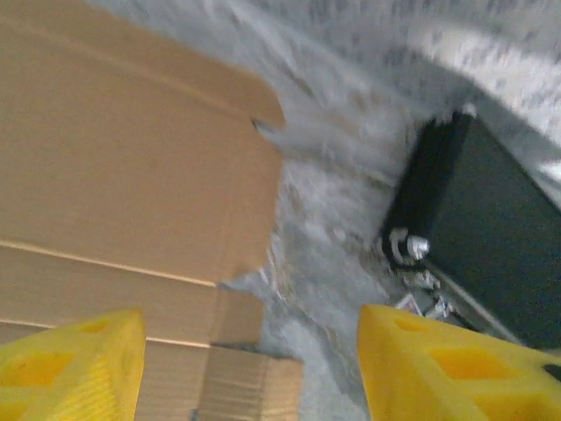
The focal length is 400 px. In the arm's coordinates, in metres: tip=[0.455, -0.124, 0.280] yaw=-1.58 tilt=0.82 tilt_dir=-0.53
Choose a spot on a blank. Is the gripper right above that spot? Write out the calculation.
Blank: pixel (67, 169)
Going straight down, the gripper lands at: (97, 292)
Gap right in the image ≈ -0.032 m
Gap up in the image ≈ 0.095 m
Image right, in the arm's axes = (cos(yaw), sin(yaw)) = (cos(-1.58), sin(-1.58)) = (-0.009, -1.000)
Image up, in the arm's axes = (-sin(yaw), cos(yaw)) = (1.000, -0.009)
Move = gap right · image right + gap up · image up = -0.032 · (-0.009, -1.000) + 0.095 · (1.000, -0.009) = (0.095, 0.031) m
Goal = tip + move = (0.455, -0.124) + (0.095, 0.031) = (0.550, -0.093) m
Length of the move = √(0.095² + 0.031²) = 0.100 m
Lined up (within 0.02 m)? 0.100 ≥ 0.02, so no
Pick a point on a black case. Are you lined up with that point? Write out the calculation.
Black case: pixel (480, 220)
Going straight down, the gripper lands at: (97, 292)
Gap right in the image ≈ 0.389 m
Gap up in the image ≈ 0.075 m
Image right, in the arm's axes = (cos(yaw), sin(yaw)) = (cos(-1.58), sin(-1.58)) = (-0.009, -1.000)
Image up, in the arm's axes = (-sin(yaw), cos(yaw)) = (1.000, -0.009)
Move = gap right · image right + gap up · image up = 0.389 · (-0.009, -1.000) + 0.075 · (1.000, -0.009) = (0.071, -0.390) m
Goal = tip + move = (0.455, -0.124) + (0.071, -0.390) = (0.526, -0.514) m
Length of the move = √(0.071² + (-0.390)²) = 0.396 m
Lined up (within 0.02 m)? 0.396 ≥ 0.02, so no
